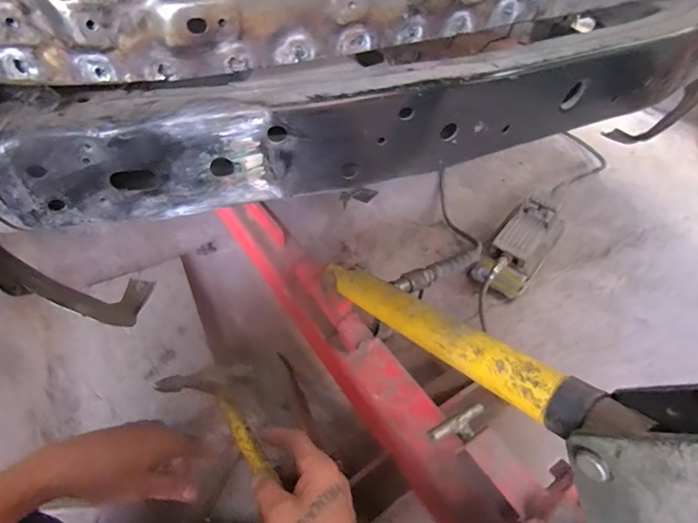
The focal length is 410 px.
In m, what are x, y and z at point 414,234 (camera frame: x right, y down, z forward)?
(0.184, -0.083, 1.214)

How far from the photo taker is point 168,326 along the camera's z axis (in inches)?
36.98

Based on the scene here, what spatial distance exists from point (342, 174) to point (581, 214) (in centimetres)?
118.6

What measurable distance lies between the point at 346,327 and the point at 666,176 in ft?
4.36

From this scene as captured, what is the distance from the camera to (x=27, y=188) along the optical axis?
0.34m

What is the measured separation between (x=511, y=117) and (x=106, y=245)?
1139 mm

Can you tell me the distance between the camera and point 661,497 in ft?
1.11

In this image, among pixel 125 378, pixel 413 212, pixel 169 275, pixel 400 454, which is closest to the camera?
pixel 400 454

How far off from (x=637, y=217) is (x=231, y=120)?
1410 millimetres

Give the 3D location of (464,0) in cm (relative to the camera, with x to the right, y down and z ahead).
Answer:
(10.3, -23.9, 37.2)

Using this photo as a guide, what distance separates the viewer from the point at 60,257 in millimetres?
1049

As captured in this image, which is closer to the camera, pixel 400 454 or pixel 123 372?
pixel 400 454

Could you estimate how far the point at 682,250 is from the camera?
1.29 m

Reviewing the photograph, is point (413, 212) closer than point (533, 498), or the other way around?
point (533, 498)

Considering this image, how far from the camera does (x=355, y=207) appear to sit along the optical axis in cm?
125.1

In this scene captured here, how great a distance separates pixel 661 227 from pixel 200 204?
143.5 cm

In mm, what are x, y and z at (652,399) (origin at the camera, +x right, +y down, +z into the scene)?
(258, 118, 388)

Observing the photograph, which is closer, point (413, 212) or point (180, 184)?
point (180, 184)

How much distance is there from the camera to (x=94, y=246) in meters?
1.14

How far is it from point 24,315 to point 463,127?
111.0 centimetres

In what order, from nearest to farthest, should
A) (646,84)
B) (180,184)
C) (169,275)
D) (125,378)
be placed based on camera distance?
(180,184) < (646,84) < (125,378) < (169,275)

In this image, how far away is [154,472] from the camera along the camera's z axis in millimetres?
400

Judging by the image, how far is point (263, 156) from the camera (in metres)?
0.38
